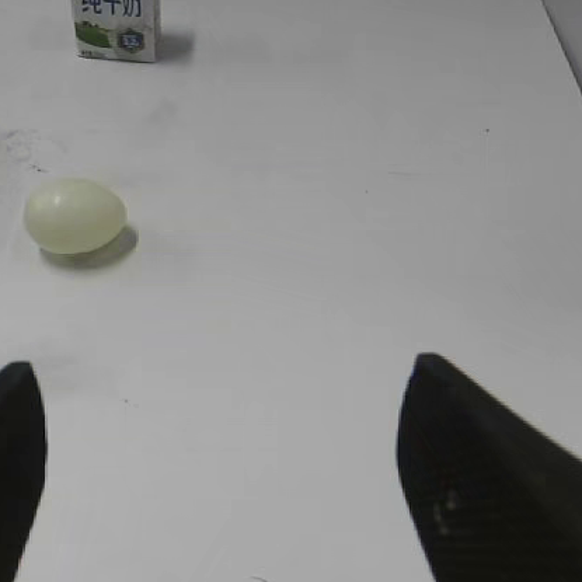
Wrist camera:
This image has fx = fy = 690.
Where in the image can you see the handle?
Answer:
I can't see the handle here.
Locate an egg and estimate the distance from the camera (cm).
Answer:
(75, 216), 37 centimeters
